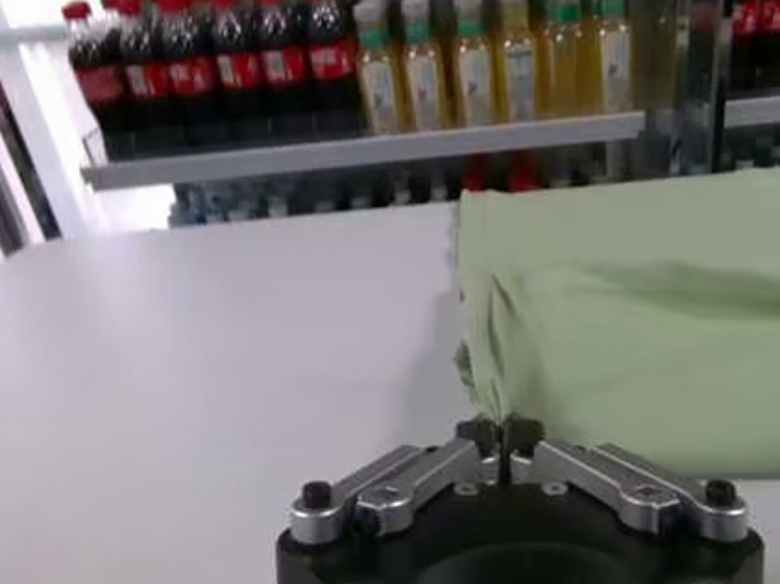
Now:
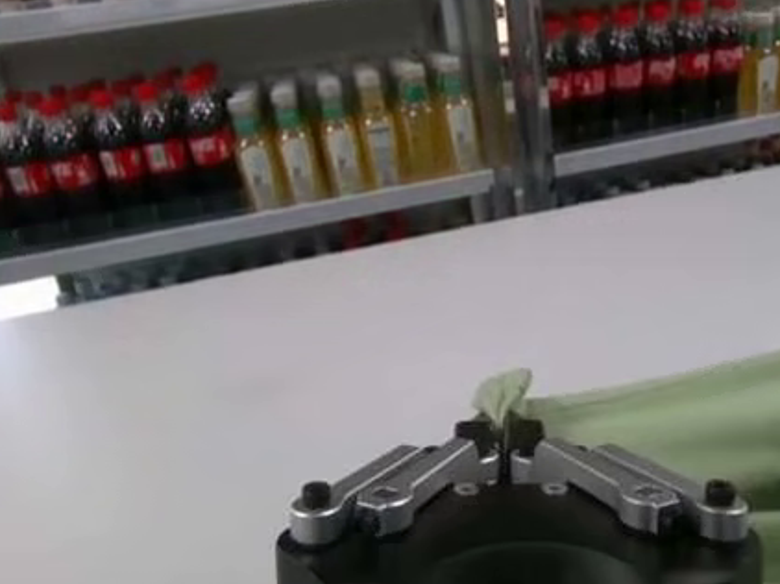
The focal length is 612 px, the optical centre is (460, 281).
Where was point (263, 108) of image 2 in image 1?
[392, 18]
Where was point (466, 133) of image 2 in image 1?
[620, 67]
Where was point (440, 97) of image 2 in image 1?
[594, 20]
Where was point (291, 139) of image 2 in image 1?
[418, 57]
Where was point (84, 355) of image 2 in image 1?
[158, 299]
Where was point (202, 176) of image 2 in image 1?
[320, 91]
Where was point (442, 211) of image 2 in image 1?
[575, 153]
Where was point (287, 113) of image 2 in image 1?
[417, 26]
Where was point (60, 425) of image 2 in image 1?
[110, 399]
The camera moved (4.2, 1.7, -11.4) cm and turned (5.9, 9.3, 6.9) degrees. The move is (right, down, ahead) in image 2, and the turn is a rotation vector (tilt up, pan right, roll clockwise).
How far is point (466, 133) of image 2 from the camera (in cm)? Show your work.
In image 1: (620, 67)
Lens distortion: small
Without the rotation = (620, 67) rotated by (-5.9, -9.3, -6.9) degrees = (493, 129)
Disparity in x = 493 - 466 = 27 px
Pixels from centre = 493 - 460 = 33 px
Depth = (focal length * move right - pixels from centre * move ahead) / disparity = (612 * 4.2 - 33 * (-11.4)) / 27 = (2570.4 - (-376.2)) / 27 = 2946.6 / 27 = 109.1 cm
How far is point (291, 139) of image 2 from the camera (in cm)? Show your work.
In image 1: (418, 57)
Lens distortion: small
Without the rotation = (418, 57) rotated by (-5.9, -9.3, -6.9) degrees = (296, 133)
Disparity in y = 133 - 139 = -6 px, too small to triangulate
Depth by eye: about 103.5 cm
